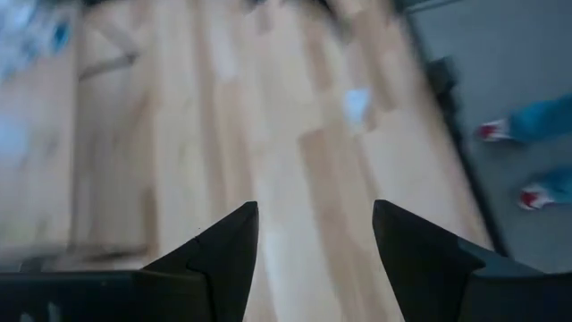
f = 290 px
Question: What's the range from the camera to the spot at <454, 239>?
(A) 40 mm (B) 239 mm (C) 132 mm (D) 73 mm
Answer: (D)

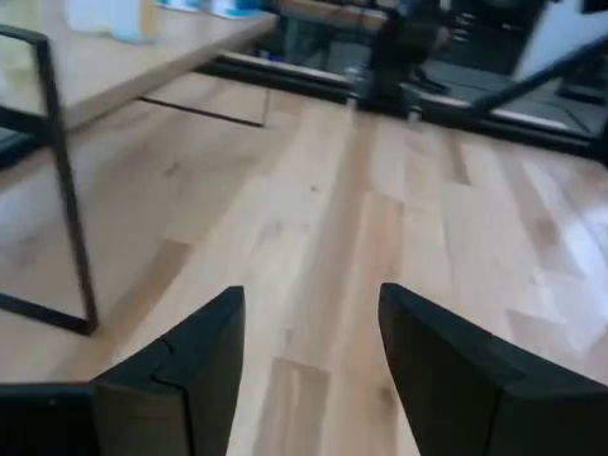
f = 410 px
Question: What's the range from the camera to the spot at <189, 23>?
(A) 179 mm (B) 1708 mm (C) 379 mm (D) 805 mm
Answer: (C)

